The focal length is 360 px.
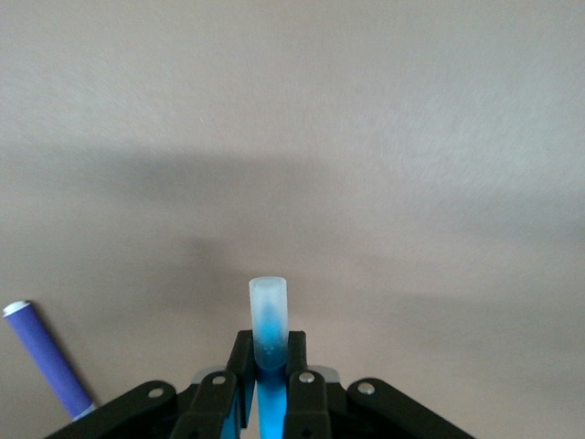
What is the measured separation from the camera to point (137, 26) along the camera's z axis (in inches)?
8.96

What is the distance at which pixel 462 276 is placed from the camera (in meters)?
0.24

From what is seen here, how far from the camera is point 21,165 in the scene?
24.9 centimetres

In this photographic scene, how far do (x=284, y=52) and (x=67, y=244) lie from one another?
0.21 meters

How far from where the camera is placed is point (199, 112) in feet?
0.77

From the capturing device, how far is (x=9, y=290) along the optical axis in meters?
0.27

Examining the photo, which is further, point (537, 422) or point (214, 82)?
point (537, 422)

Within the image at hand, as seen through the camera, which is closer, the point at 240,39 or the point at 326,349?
the point at 240,39

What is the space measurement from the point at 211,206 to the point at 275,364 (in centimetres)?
13.3

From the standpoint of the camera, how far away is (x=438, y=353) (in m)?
0.25

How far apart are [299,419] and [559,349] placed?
249 millimetres

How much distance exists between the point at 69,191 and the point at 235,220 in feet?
0.40

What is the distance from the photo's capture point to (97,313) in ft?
0.87

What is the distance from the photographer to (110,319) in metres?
0.27

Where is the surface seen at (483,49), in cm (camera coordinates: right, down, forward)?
(11.7, -10.6, 21.7)

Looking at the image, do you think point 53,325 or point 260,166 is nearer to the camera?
point 260,166

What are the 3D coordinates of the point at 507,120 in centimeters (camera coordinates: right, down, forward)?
(13.6, -6.4, 22.4)
